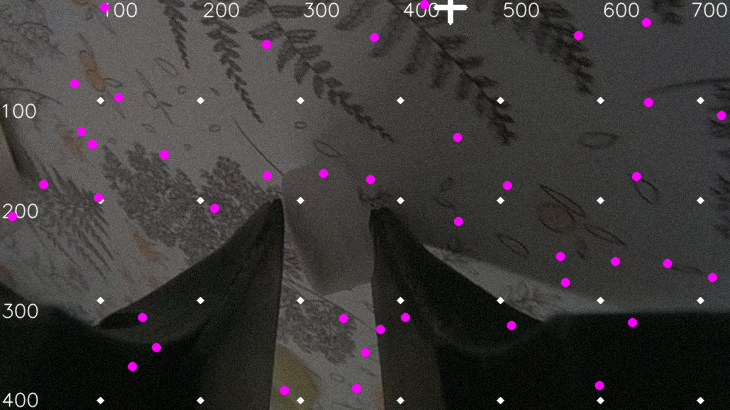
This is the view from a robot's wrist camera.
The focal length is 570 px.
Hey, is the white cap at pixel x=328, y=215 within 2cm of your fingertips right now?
Yep

